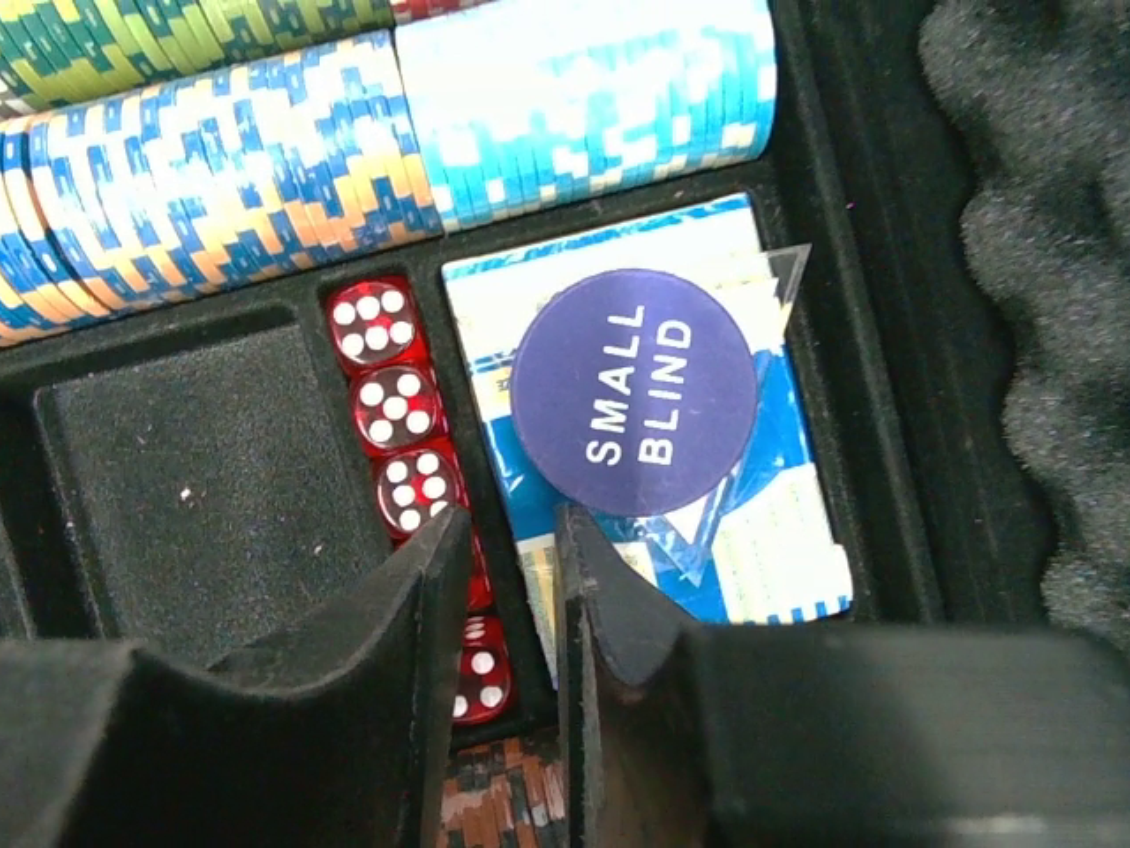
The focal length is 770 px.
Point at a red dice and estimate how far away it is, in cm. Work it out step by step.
Pixel: (486, 684)
Opposite edges: (483, 615), (483, 723)
Size in the image = 723 − 615 = 108 px
True size ≈ 2.2 cm
Depth = focal length × true size / size in the image = 770 × 2.2 / 108 = 15.7 cm
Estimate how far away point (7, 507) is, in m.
0.16
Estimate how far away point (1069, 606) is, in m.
0.14
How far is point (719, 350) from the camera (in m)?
0.15
